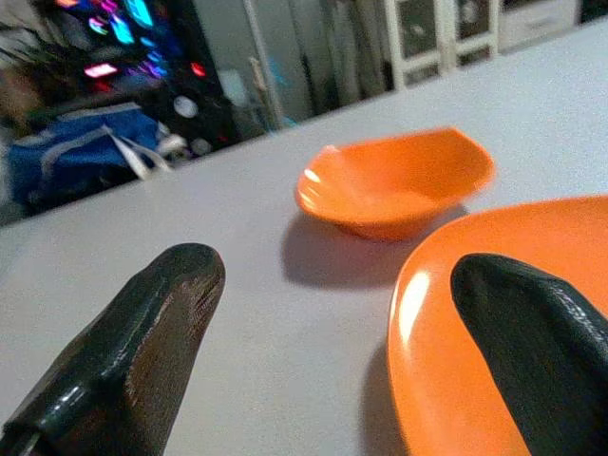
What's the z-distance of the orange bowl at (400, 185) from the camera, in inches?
16.0 inches

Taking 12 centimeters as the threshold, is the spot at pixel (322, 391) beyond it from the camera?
yep

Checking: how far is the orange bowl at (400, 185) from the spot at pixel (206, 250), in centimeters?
33.9 centimeters

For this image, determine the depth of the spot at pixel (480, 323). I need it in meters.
0.092 meters

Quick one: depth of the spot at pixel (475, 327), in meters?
0.094 meters

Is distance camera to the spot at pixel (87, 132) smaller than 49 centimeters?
nope

